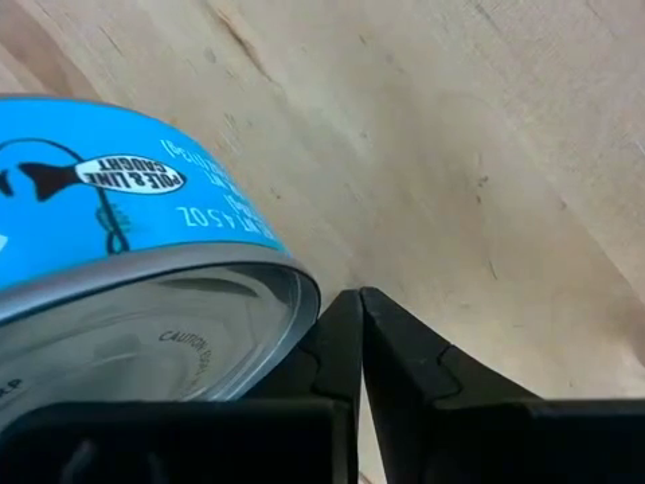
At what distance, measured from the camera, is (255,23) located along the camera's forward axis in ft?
0.281

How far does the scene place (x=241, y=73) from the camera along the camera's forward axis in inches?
3.50

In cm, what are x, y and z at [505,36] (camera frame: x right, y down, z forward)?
(3.4, -3.8, 8.1)

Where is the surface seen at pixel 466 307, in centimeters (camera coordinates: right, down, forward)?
(3.3, 1.5, 9.8)

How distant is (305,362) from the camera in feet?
0.227

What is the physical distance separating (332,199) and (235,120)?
0.026m

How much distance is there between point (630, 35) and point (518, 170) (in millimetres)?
30

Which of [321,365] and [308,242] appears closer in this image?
[321,365]

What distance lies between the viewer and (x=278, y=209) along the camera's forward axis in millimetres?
97

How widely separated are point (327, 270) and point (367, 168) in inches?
0.97

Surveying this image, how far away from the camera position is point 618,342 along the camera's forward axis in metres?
0.096

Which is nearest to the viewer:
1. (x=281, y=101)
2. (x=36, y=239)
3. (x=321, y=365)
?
(x=36, y=239)

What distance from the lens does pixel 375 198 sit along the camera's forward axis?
9.3 centimetres

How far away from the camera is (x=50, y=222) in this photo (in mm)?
49

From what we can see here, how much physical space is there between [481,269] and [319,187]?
0.130ft

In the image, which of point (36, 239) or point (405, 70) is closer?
point (36, 239)

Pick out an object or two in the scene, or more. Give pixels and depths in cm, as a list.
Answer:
- blue tuna can (102, 230): 5.1 cm

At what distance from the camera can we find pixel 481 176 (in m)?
0.089
